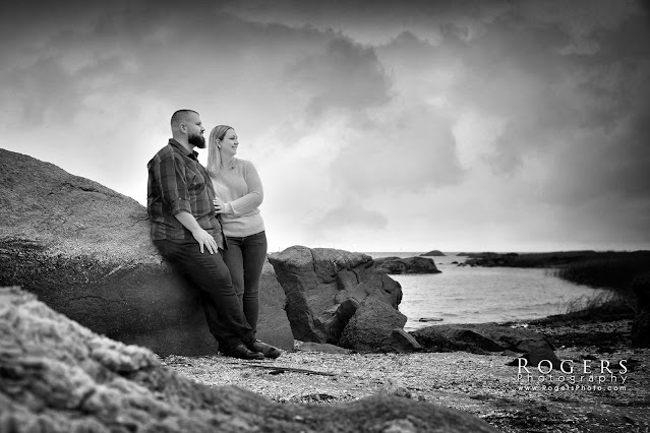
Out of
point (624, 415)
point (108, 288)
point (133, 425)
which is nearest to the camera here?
point (133, 425)

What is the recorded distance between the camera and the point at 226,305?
596 cm

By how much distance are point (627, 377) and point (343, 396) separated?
10.9 ft

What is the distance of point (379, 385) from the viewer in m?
4.48

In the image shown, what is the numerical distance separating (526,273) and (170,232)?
1669 inches

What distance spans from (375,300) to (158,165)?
196 inches

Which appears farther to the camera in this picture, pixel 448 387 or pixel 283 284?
pixel 283 284

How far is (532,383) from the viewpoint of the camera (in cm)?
502

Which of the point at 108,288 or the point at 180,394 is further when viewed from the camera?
the point at 108,288

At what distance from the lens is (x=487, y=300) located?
2111 centimetres

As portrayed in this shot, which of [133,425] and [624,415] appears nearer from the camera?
[133,425]

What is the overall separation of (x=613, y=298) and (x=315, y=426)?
1820 centimetres

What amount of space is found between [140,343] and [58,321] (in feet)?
14.9

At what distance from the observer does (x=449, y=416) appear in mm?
1724

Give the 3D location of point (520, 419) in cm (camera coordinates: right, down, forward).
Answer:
(127, 132, 364)

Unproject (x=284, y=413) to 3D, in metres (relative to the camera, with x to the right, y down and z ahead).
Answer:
(-0.12, 0.59, 1.67)

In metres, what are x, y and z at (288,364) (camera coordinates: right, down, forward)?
(-0.37, 1.49, 5.64)

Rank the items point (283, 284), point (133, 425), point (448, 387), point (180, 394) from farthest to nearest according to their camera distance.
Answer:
point (283, 284) → point (448, 387) → point (180, 394) → point (133, 425)

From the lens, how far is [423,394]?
168 inches

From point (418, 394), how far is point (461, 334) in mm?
4667

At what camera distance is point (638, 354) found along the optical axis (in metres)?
7.28

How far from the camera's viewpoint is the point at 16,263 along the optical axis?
17.6ft

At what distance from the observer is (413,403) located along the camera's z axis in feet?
5.84
